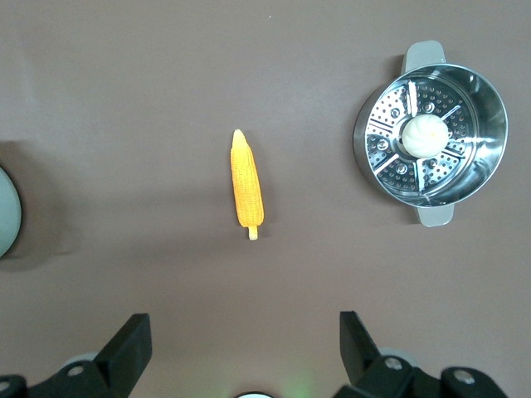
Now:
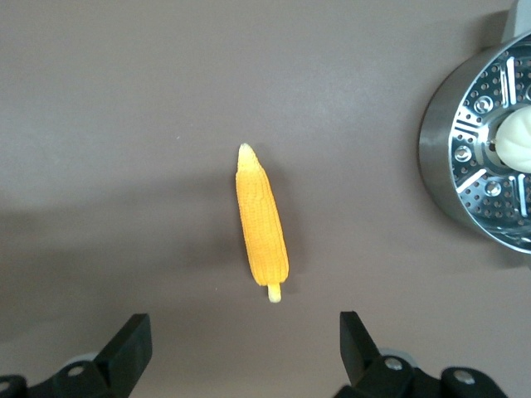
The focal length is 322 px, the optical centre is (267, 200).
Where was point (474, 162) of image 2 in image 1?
[389, 150]
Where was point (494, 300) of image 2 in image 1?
[402, 246]
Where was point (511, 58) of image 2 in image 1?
[412, 84]
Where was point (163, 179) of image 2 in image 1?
[179, 151]
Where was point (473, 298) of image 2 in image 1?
[388, 244]
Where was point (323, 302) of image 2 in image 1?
[286, 243]
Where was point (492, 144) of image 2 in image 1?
[400, 139]
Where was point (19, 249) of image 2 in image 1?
[69, 198]
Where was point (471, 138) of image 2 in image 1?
[388, 134]
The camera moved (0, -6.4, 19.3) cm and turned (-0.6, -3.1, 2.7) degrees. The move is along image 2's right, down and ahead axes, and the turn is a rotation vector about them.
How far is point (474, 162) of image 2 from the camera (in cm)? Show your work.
In image 1: (389, 150)
Lens distortion: small
Without the rotation = (389, 150) rotated by (0.6, 3.1, -2.7) degrees = (407, 139)
Parallax in x = 407 - 474 = -67 px
Pixels from centre = 407 - 267 = 140 px
Depth = (focal length * move right - pixels from centre * move ahead) / parallax = (322 * 0 - 140 * 19.3) / (-67) = (0 - 2702) / (-67) = -2702 / (-67) = 40.3 cm
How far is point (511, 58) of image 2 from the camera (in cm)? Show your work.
In image 1: (412, 84)
Lens distortion: small
Without the rotation = (412, 84) rotated by (0.6, 3.1, -2.7) degrees = (428, 70)
Parallax in x = 428 - 511 = -83 px
Pixels from centre = 428 - 267 = 161 px
Depth = (focal length * move right - pixels from centre * move ahead) / parallax = (322 * 0 - 161 * 19.3) / (-83) = (0 - 3107.3) / (-83) = -3107.3 / (-83) = 37.4 cm
